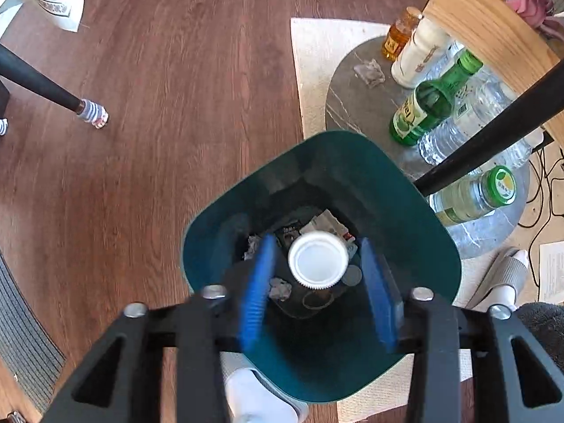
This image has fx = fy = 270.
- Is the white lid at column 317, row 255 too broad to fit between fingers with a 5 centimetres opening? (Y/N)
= N
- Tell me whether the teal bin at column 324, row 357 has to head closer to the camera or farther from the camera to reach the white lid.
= closer
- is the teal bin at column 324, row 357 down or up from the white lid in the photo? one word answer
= down
